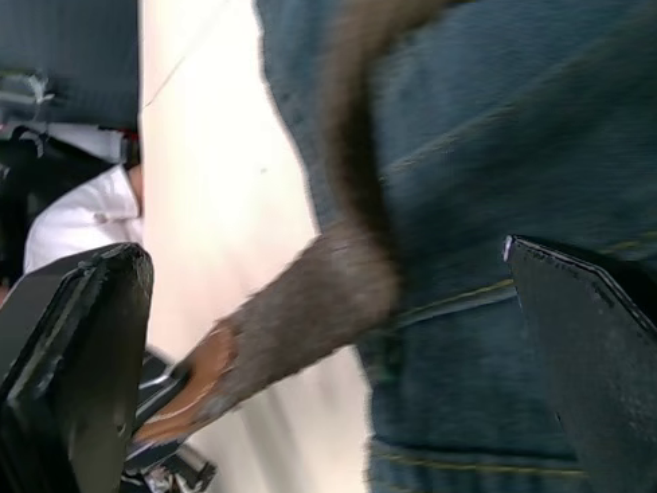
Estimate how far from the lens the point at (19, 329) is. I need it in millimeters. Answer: The point at (19, 329) sits about 63 mm away.
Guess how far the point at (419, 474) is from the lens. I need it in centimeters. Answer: Approximately 16.7 cm.
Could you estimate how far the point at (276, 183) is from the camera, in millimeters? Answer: About 293 mm.
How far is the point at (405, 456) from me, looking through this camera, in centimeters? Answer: Estimated at 17.3 cm.
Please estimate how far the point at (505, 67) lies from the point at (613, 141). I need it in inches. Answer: Roughly 1.2 in.
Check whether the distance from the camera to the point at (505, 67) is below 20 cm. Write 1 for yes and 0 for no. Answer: 1
